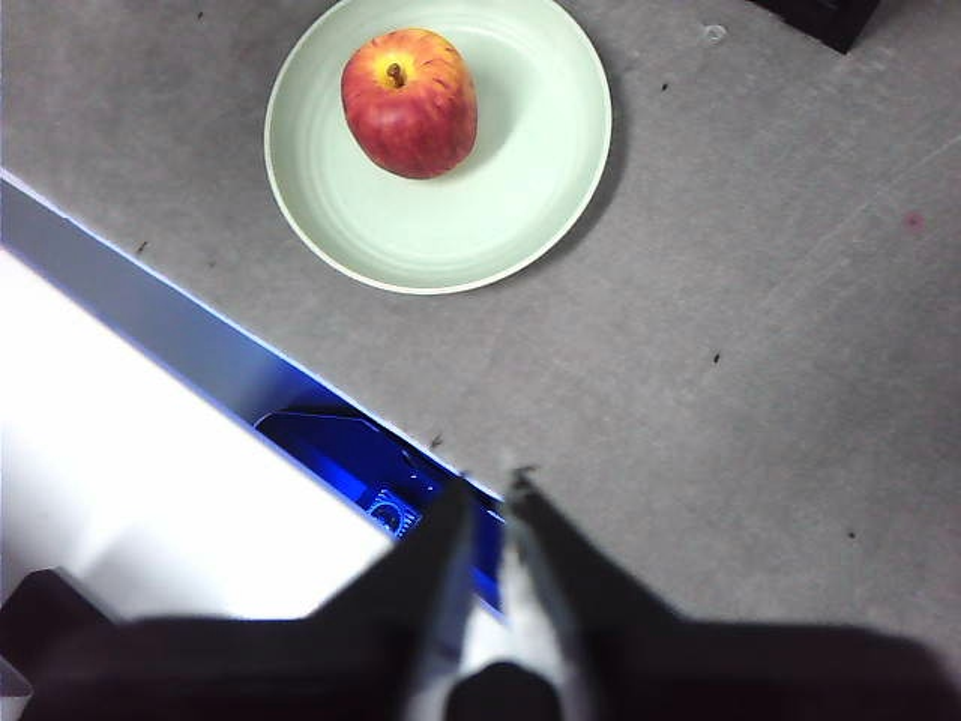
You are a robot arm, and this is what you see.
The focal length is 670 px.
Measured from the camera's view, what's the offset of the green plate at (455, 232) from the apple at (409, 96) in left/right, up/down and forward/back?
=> 20 millimetres to the right, then 57 millimetres down, then 55 millimetres forward.
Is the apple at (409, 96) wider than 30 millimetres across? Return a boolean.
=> True
